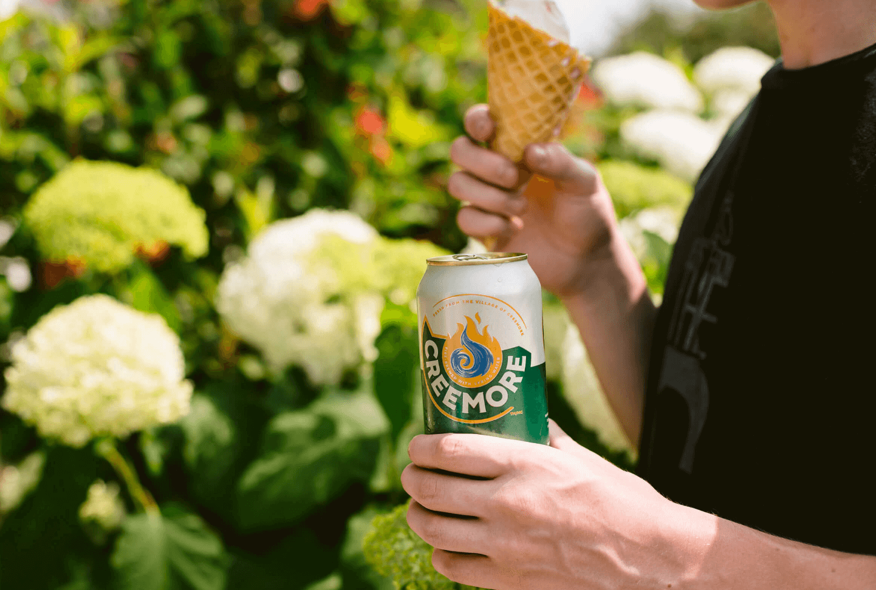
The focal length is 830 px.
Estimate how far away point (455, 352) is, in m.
0.431
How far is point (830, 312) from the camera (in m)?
0.457
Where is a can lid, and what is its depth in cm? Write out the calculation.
Location: (477, 259)
Endpoints: (427, 261), (528, 257)
Apparent size = sqrt((528 - 427)^2 + (261 - 257)^2) = 101 px
True size ≈ 5.4 cm
Depth = focal length * true size / apparent size = 830 * 5.4 / 101 = 44.4 cm
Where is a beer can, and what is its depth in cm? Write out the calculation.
Location: (482, 348)
Endpoints: (471, 255), (494, 435)
Apparent size = sqrt((494 - 471)^2 + (435 - 255)^2) = 181 px
True size ≈ 9.5 cm
Depth = focal length * true size / apparent size = 830 * 9.5 / 181 = 43.6 cm
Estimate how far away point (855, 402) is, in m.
0.440
